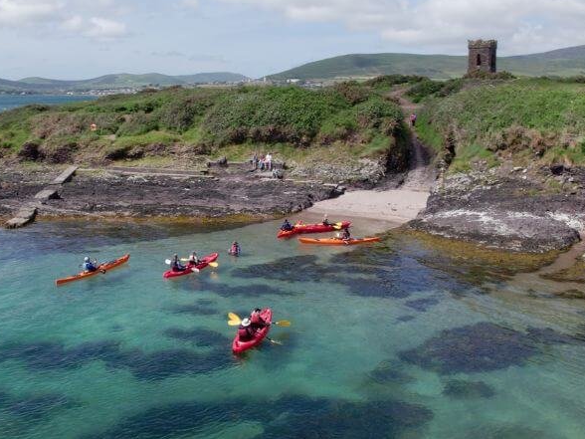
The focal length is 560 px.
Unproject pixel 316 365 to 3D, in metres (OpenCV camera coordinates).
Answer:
(0.77, 4.72, 18.41)

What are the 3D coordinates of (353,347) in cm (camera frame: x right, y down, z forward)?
(207, 436, 1939)

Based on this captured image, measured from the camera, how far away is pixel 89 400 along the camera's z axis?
52.9 feet

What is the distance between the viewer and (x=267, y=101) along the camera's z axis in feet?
165

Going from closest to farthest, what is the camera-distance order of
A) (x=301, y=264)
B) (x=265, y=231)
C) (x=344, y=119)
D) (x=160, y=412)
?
(x=160, y=412) < (x=301, y=264) < (x=265, y=231) < (x=344, y=119)

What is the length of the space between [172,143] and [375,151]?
58.3 feet

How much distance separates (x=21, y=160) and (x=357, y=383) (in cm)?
4381

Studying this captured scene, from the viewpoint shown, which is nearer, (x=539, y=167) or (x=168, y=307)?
(x=168, y=307)

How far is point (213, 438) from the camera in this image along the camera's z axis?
573 inches

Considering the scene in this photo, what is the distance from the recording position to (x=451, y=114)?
45.9m

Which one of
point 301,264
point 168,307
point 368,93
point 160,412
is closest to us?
point 160,412

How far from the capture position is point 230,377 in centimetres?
1758

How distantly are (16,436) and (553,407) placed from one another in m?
14.4

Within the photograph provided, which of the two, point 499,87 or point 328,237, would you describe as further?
point 499,87

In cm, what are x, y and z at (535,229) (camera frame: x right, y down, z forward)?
(1263, 47, 2953)

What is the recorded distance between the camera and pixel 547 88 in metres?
43.1

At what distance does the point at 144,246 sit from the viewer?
3056cm

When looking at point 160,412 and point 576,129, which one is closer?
point 160,412

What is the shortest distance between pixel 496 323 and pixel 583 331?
2811 millimetres

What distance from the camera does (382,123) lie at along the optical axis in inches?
1818

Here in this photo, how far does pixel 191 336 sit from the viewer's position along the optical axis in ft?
66.3

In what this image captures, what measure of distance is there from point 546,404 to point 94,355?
1401 centimetres

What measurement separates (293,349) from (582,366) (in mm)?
9103
